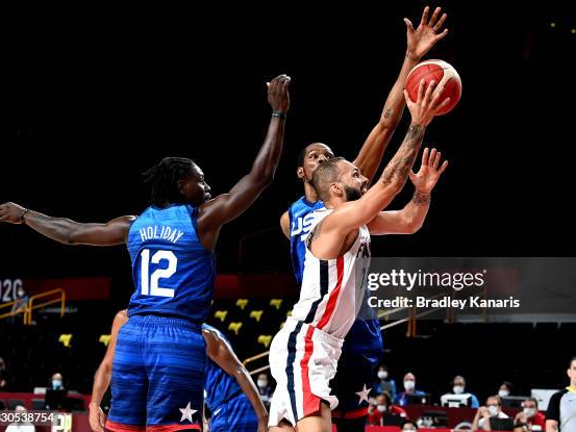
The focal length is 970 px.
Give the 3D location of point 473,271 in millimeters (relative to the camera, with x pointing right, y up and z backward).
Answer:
(3515, -1047, -18434)

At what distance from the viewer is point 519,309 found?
61.2ft

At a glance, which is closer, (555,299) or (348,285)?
(348,285)

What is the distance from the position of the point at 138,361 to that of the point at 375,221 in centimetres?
156

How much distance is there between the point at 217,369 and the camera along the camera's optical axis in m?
5.65

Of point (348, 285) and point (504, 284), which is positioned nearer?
point (348, 285)

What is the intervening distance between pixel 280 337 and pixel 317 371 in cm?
26

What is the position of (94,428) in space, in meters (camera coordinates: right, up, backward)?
(-1.06, -1.17, -5.37)

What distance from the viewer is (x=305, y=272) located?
4890 mm

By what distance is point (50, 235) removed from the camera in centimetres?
522

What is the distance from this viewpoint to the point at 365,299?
539 centimetres

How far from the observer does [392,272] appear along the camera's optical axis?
744 inches

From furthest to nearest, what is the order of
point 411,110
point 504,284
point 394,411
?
point 504,284 → point 394,411 → point 411,110

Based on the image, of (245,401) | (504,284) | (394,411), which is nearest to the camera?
(245,401)

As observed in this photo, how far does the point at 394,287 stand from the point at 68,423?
27.1 feet

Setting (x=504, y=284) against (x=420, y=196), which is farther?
(x=504, y=284)

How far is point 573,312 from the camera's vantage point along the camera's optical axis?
1809 cm

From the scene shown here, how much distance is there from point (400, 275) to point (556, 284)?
2.95m

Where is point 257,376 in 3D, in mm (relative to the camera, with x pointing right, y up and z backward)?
(-541, -2876, -17475)

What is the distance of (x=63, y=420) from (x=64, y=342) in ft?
20.8

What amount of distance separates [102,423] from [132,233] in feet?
3.99

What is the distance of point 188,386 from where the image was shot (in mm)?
4720

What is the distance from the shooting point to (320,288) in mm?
4784
